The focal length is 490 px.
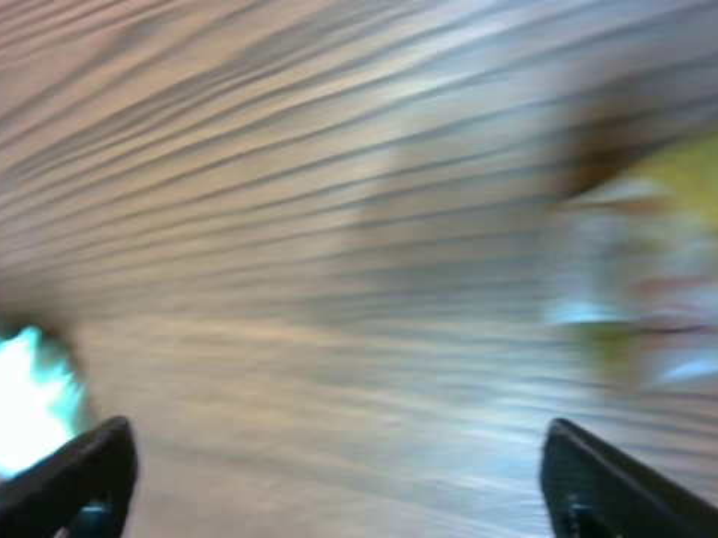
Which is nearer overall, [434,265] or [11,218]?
[434,265]

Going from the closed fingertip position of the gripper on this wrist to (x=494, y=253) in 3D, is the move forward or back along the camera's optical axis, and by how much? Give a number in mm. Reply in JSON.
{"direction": "forward", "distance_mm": 60}

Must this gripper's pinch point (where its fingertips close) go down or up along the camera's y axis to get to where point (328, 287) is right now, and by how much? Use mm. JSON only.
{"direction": "up", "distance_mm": 27}

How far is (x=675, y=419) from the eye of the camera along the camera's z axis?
0.505 feet

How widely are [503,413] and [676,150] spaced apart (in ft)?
0.325

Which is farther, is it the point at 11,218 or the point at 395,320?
the point at 11,218

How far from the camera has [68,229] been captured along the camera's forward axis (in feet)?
0.718

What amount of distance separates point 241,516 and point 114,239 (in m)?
0.156

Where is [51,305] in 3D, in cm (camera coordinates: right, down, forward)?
(-16.0, 1.9, 24.4)

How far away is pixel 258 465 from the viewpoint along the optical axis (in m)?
0.232

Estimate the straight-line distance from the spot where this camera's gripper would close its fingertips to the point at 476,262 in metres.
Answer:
0.084

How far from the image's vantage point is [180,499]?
0.265m

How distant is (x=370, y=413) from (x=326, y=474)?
0.045 meters

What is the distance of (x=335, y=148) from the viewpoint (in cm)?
16.0

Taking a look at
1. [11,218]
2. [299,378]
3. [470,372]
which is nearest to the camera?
[470,372]

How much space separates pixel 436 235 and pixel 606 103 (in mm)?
60

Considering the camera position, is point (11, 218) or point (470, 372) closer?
point (470, 372)

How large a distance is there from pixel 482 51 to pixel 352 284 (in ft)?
0.283

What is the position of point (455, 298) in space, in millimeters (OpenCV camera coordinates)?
(32, 10, 165)

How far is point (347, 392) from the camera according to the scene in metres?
0.196

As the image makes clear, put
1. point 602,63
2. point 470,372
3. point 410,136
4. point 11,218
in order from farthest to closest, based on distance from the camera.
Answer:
1. point 11,218
2. point 470,372
3. point 410,136
4. point 602,63

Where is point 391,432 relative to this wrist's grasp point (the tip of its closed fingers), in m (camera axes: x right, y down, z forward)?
(0.017, 0.031, 0.100)

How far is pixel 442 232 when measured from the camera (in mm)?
158

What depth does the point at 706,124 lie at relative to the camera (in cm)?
12.5

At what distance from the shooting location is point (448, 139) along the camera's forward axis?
147 millimetres

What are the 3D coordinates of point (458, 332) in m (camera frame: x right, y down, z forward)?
(0.034, 0.022, 0.169)

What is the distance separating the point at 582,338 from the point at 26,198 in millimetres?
244
